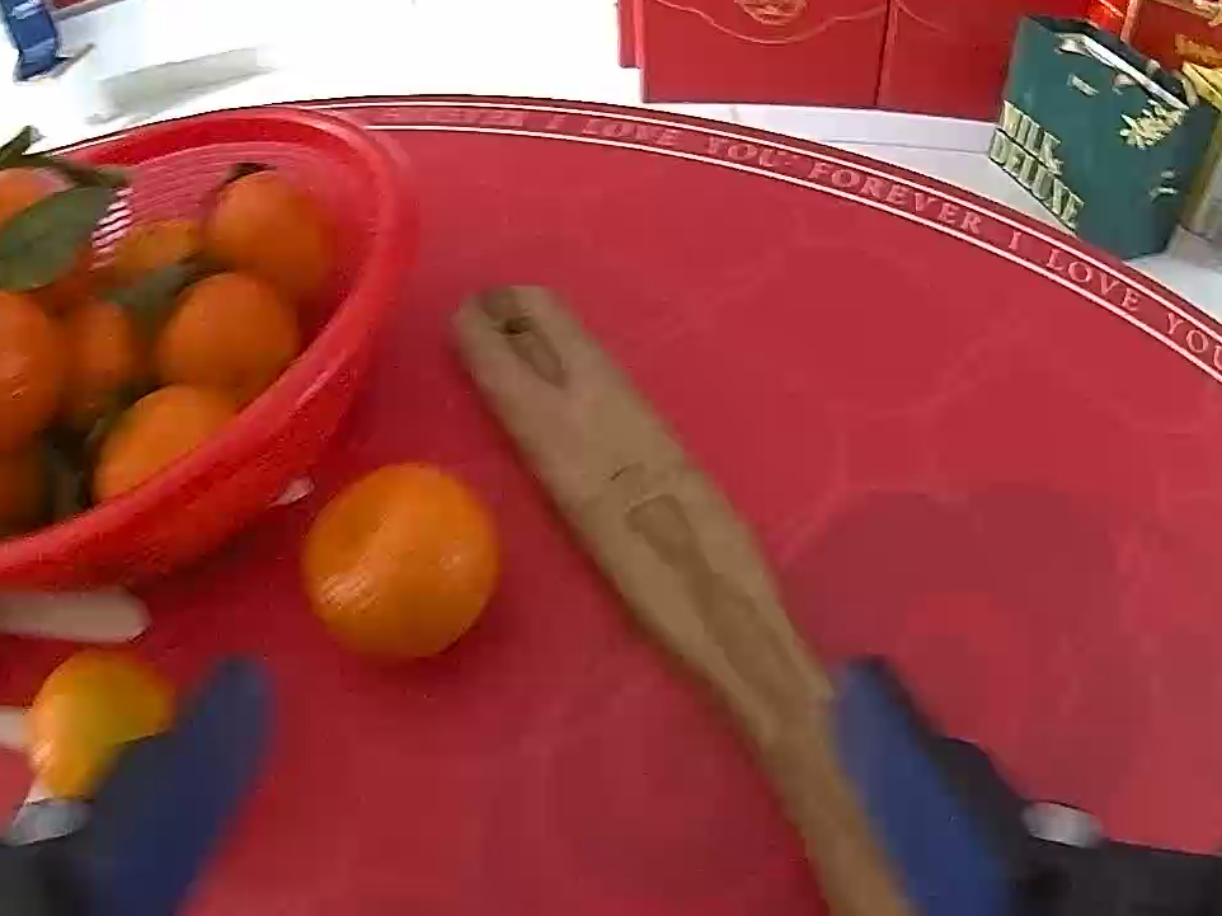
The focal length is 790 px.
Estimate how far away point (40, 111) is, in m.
1.244
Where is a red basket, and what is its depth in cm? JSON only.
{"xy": [220, 468], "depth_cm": 12.7}
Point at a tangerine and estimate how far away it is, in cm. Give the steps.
Position in the image: (403, 554)
Edge pixels: (336, 497), (468, 629)
Size in pixels = √((468 − 336)² + (629 − 497)²) = 187 px
Actual size ≈ 3.5 cm
Depth = focal length × actual size / size in pixels = 790 × 3.5 / 187 = 14.8 cm
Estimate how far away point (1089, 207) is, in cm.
87.2
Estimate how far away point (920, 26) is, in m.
0.989
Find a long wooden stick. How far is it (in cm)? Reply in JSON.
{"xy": [657, 526], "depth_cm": 16.0}
